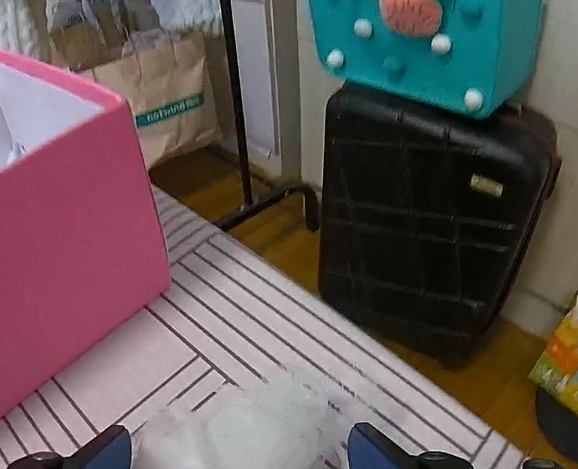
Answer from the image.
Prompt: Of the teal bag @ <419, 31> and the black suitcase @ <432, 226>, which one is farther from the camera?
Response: Of the two, the black suitcase @ <432, 226> and the teal bag @ <419, 31>, the farther is the black suitcase.

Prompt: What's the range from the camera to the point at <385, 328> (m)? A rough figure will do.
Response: Looking through the camera, the point at <385, 328> is about 0.94 meters away.

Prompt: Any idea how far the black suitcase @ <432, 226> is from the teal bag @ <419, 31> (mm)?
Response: A straight line from the black suitcase @ <432, 226> to the teal bag @ <419, 31> would be 303 millimeters long.

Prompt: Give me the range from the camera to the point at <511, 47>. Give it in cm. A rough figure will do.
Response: The distance from the camera to the point at <511, 47> is 60 centimeters.

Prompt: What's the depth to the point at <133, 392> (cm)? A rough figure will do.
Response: The camera is separated from the point at <133, 392> by 21 centimeters.

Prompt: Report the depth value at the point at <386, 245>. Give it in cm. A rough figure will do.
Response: The range from the camera to the point at <386, 245> is 82 centimeters.

